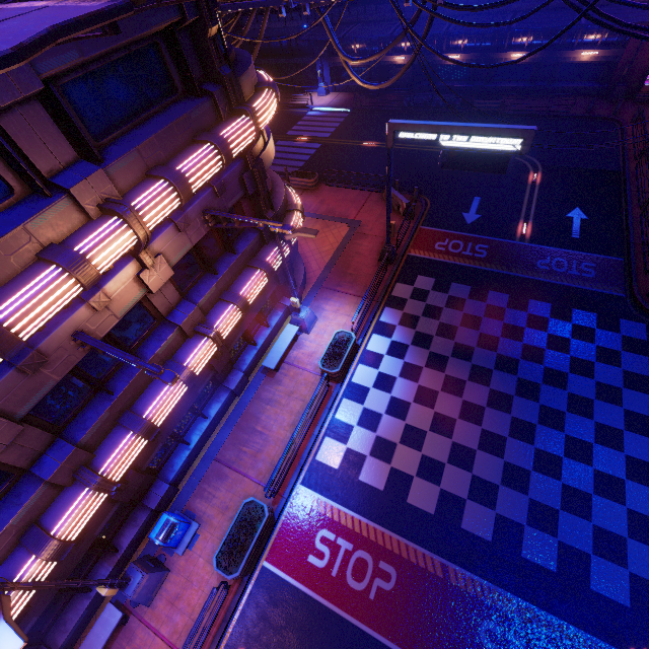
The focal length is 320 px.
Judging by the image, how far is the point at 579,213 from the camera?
19078 mm

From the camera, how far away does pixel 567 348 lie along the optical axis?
14.1 m

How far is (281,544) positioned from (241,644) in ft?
8.92

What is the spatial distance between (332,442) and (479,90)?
1348 inches

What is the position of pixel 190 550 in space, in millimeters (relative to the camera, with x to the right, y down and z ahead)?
(-4697, 7887, 11344)

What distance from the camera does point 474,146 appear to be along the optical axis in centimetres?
1237

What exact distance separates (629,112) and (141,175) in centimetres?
3465

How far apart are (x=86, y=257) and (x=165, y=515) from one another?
9.03 meters

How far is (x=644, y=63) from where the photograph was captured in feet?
79.9

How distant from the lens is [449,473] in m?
11.9

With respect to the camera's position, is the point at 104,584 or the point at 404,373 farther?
the point at 404,373

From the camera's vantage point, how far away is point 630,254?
16.6m

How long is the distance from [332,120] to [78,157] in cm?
3012

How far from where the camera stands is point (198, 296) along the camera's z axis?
11.1 metres

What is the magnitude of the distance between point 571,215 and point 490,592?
1966 cm

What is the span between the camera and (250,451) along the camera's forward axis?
13.1 metres

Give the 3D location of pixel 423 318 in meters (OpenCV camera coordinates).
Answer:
(4.91, -0.28, 16.11)

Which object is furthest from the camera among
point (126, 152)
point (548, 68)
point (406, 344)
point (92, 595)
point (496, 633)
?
point (548, 68)

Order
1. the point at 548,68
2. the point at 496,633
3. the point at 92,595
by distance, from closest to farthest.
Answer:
the point at 496,633, the point at 92,595, the point at 548,68

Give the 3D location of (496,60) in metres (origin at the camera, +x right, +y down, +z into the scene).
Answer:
(14.80, -22.74, 27.94)

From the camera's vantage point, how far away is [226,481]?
1257 cm

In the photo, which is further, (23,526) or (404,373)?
(404,373)
